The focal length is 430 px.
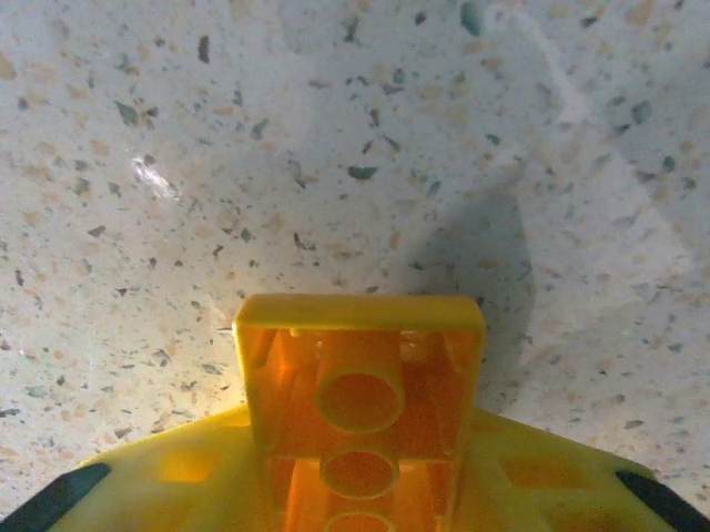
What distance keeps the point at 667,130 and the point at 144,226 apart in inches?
3.34

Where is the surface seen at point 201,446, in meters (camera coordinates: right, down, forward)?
(-0.025, 0.029, 0.070)

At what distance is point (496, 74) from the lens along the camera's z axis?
0.201 ft

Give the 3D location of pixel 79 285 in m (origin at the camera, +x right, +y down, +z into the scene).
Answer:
(-0.052, 0.004, 0.081)

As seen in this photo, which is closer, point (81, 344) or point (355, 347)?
point (355, 347)

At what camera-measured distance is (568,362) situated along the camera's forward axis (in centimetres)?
8.5

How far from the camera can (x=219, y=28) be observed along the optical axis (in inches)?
2.36

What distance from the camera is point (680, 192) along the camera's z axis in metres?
0.07

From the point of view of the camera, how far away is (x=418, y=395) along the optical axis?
0.244 feet

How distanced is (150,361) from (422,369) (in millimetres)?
56

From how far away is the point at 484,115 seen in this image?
0.06 m

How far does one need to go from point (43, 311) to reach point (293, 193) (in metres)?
0.06

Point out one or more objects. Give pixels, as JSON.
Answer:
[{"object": "orange-yellow lego", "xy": [362, 377]}]

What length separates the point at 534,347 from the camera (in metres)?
0.08

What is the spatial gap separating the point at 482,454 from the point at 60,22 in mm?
89

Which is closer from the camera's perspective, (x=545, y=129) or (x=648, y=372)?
(x=545, y=129)

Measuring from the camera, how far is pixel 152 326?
0.277ft
